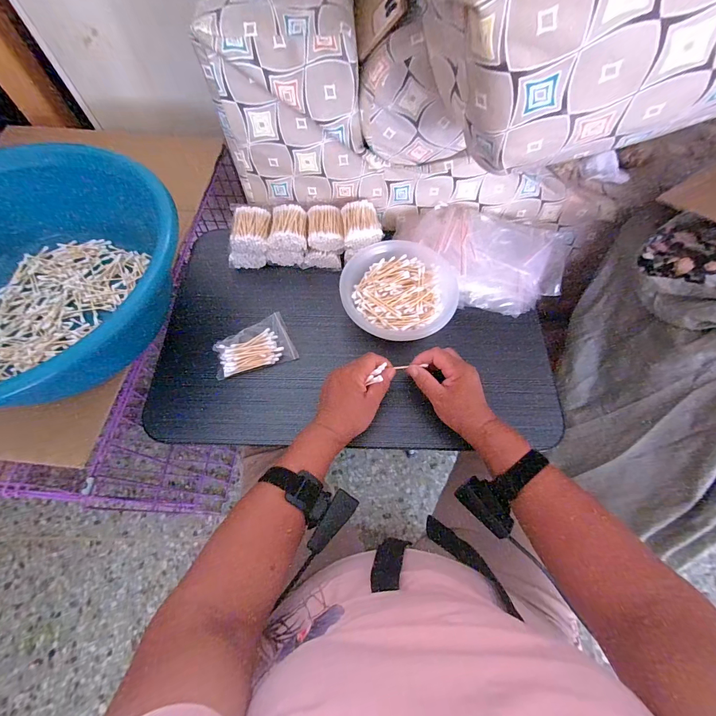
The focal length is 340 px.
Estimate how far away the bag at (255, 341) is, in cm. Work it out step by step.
Endpoints: (217, 376), (298, 354)
Actual span ≈ 12.3 cm
Span in pixels = √((298 - 217)² + (376 - 354)²) = 84 px
Distance from the camera = focal length · actual span / span in pixels = 340 · 12.3 / 84 = 49.8 cm
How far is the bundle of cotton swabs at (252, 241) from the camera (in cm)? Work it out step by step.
Endpoints: (253, 206), (247, 269)
Actual span ≈ 10.4 cm
Span in pixels = √((253 - 247)² + (269 - 206)²) = 63 px
Distance from the camera = focal length · actual span / span in pixels = 340 · 10.4 / 63 = 56.1 cm
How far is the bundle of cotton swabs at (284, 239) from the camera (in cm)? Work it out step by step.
Endpoints: (286, 204), (286, 266)
Actual span ≈ 10.2 cm
Span in pixels = 266 - 204 = 62 px
Distance from the camera = focal length · actual span / span in pixels = 340 · 10.2 / 62 = 55.9 cm
